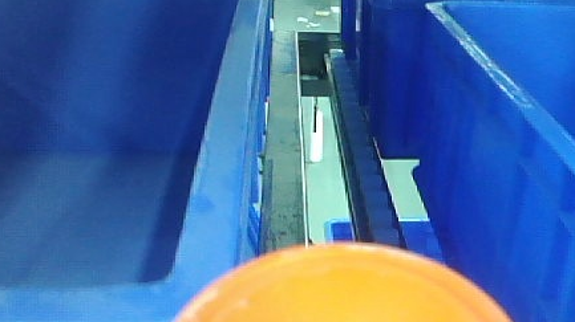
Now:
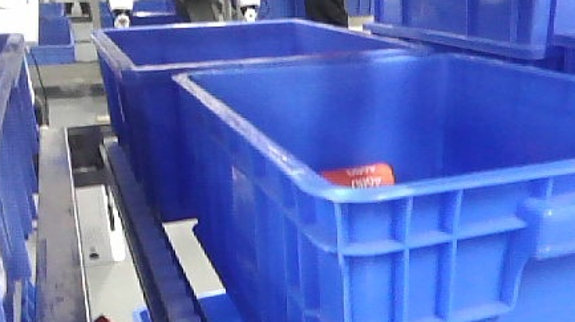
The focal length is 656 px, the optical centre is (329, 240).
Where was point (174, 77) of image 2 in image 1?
[429, 5]
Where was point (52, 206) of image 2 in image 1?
[280, 121]
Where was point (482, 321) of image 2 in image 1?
out of view
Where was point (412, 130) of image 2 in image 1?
out of view
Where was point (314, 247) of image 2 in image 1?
out of view
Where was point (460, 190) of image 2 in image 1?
out of view
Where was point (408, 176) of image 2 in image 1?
out of view
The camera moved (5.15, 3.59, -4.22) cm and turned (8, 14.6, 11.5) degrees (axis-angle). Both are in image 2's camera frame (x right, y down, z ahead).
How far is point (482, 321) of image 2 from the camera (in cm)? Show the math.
In image 1: out of view, so can't triangulate
Depth by eye ~ 35.5 cm
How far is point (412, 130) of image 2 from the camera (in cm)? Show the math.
In image 1: out of view, so can't triangulate
Depth by eye ~ 76.7 cm
